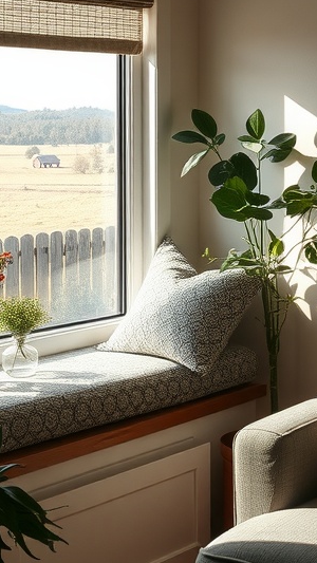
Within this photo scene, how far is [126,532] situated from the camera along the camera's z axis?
122 inches

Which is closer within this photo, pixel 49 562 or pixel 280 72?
pixel 49 562

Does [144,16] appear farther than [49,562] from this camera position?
Yes

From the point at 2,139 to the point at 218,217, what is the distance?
0.93 metres

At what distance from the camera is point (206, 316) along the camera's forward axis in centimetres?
325

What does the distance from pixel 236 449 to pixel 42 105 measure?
1.38 meters

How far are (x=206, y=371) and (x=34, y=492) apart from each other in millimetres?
739

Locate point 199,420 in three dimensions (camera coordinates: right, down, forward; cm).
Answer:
(13, 46, 333)

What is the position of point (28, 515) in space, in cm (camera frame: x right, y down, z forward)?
(-27, 49, 212)

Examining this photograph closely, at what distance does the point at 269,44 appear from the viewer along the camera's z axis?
3.51 m

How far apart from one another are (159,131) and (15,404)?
4.22ft

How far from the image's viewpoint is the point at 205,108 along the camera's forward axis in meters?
3.77

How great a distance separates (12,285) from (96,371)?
1.33 ft

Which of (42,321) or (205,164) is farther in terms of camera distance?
(205,164)

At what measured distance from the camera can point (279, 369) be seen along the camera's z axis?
143 inches

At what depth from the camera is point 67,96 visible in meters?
3.42

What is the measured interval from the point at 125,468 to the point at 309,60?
1500 mm

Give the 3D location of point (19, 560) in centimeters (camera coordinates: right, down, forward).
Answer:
(-38, 75, 276)

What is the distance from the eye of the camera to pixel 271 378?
3.45 meters

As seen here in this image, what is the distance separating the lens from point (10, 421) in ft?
8.91

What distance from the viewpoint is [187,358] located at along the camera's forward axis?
10.7ft
